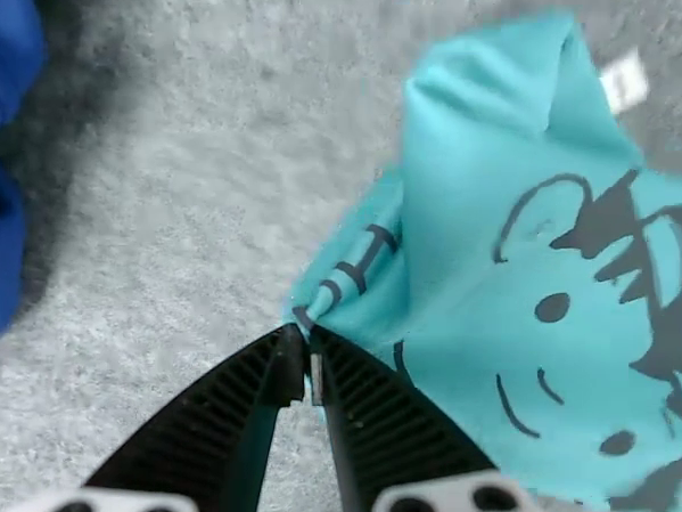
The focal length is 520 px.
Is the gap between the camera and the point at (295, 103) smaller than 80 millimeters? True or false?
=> false
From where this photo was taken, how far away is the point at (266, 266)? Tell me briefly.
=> Close to 186 millimeters.
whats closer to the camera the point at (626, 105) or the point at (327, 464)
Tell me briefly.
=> Closer: the point at (626, 105)
